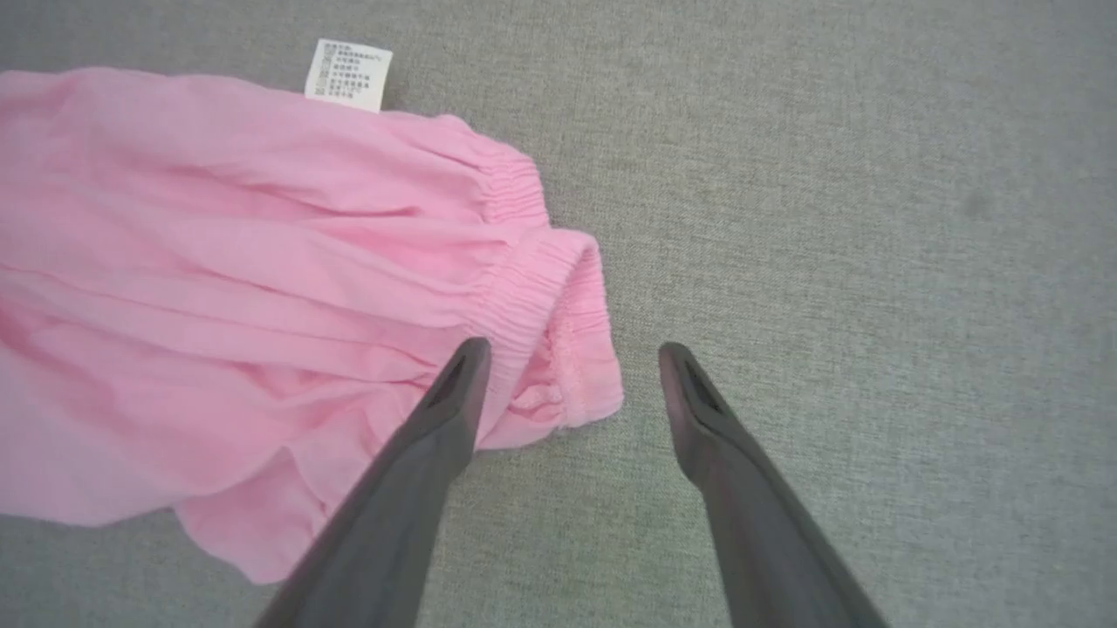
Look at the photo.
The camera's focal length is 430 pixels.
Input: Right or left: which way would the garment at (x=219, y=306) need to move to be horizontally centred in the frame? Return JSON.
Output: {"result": "right"}
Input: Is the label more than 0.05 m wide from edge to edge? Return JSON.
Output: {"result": false}
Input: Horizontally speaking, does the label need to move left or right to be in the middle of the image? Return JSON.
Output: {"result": "right"}
